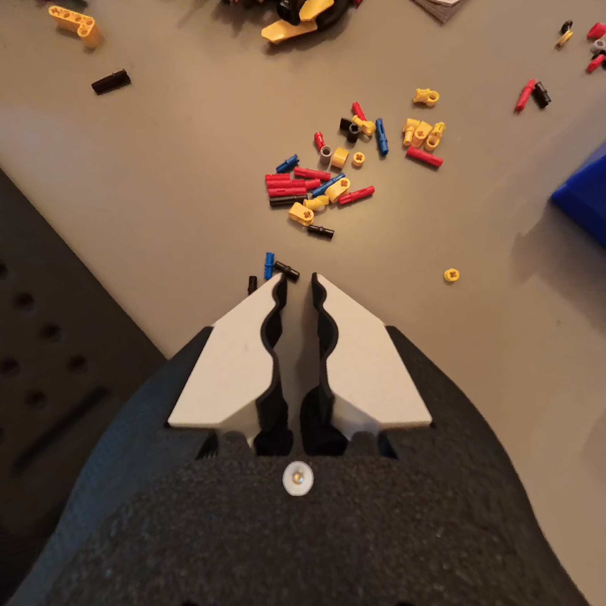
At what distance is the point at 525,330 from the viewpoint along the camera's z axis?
0.154 metres

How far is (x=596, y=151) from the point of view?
0.170 m

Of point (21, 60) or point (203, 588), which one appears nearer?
point (203, 588)

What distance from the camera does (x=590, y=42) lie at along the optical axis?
0.184 m

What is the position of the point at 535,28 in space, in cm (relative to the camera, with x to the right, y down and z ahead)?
(16.9, -19.9, 18.5)

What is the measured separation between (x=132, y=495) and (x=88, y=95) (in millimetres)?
237

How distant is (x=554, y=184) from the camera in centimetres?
16.8

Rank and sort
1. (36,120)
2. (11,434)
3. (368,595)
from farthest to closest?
(36,120) > (11,434) > (368,595)

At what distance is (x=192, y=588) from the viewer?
3.8cm

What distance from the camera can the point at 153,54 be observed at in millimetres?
174

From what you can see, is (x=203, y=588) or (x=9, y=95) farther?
(x=9, y=95)

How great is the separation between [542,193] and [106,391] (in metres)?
0.283

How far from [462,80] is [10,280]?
30.2 centimetres

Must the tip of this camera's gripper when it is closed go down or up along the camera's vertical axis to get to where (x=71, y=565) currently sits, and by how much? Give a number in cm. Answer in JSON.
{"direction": "down", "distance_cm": 5.6}

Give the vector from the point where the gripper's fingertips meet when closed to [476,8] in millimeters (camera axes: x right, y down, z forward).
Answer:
(128, -201, 34)

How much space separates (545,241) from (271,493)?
0.695 ft

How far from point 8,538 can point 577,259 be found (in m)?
0.339

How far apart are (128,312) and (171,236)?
52mm

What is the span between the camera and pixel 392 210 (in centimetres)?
16.3

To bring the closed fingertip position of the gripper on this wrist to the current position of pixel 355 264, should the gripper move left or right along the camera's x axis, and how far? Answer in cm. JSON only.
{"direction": "right", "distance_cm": 3.3}

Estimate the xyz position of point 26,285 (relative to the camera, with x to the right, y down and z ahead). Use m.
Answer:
(-0.142, -0.009, 0.131)

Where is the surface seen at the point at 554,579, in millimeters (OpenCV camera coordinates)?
(40, 45, 41)

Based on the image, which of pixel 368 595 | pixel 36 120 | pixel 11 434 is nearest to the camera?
pixel 368 595

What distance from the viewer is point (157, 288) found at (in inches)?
5.96

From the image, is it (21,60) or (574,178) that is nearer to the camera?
(574,178)

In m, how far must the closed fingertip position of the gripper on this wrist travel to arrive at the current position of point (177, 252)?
0.078

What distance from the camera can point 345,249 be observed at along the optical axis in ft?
0.521
